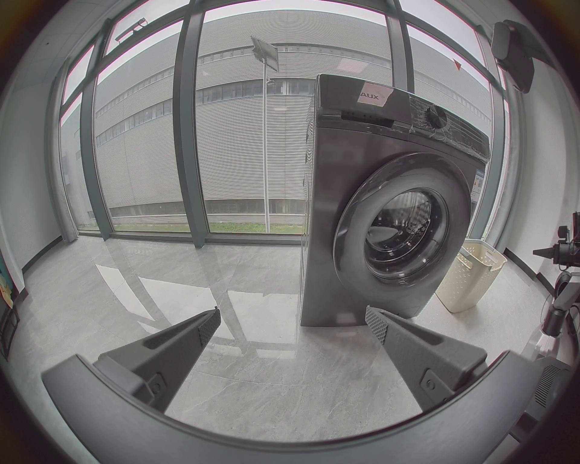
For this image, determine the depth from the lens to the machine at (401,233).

approx. 16.7 inches

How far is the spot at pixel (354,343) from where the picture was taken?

approx. 20.9 inches

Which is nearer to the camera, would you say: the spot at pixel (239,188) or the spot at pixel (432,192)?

the spot at pixel (432,192)

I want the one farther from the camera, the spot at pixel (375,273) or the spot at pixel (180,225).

the spot at pixel (180,225)

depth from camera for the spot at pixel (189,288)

approx. 30.2 inches

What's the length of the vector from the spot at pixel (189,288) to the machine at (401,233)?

approx. 40.7 inches

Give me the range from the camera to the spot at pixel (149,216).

approx. 46.4 inches

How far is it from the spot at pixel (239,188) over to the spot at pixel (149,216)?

approx. 38.7 inches

